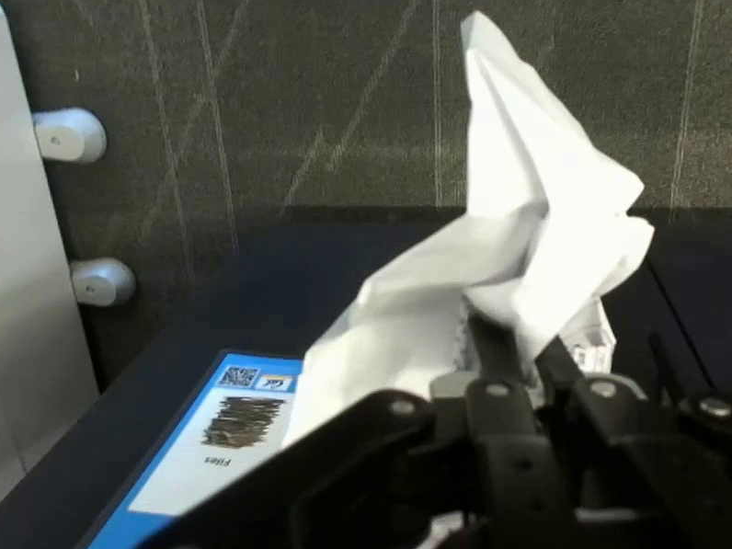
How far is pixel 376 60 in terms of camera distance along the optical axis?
87.0 cm

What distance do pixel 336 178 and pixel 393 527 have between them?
33.14 inches

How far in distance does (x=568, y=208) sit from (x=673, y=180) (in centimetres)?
80.3

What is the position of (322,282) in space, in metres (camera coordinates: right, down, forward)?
(-0.043, 0.008, 0.679)

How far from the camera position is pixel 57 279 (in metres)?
1.05

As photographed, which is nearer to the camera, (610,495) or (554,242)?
(610,495)

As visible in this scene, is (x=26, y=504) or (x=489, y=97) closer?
(x=489, y=97)

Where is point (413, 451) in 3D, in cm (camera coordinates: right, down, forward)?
(0.8, 3.0, 11.5)

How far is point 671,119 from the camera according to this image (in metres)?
0.83

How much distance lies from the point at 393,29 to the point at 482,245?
2.454 ft

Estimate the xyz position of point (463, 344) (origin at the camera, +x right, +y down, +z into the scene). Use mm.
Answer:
(25, 18, 170)

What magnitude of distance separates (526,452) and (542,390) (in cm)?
4.6

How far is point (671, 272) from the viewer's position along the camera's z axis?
661 millimetres

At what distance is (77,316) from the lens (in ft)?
3.62

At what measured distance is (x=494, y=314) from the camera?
0.506ft

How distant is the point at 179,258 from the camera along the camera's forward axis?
1.04 m

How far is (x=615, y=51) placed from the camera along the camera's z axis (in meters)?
0.81

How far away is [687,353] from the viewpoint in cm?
52.4

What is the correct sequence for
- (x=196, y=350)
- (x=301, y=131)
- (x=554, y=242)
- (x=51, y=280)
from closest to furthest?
(x=554, y=242)
(x=196, y=350)
(x=301, y=131)
(x=51, y=280)

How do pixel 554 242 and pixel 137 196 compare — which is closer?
pixel 554 242

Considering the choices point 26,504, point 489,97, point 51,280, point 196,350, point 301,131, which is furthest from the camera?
point 51,280

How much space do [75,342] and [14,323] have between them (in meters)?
0.14

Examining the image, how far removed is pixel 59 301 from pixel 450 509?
41.27 inches
